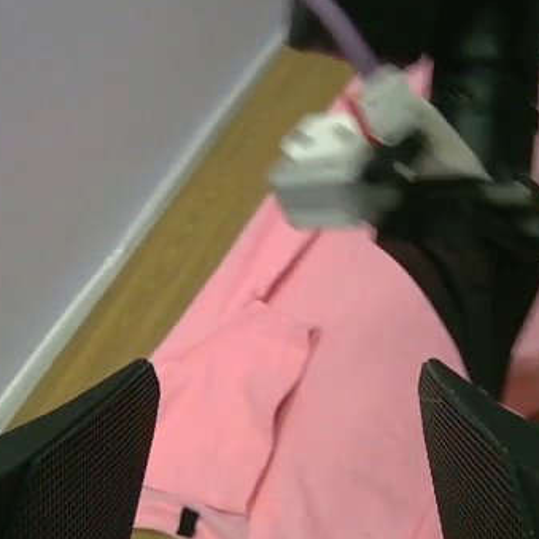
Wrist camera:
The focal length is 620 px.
- the pink cloth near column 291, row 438 forward offset from fingertips along the approach axis: 5.4 inches
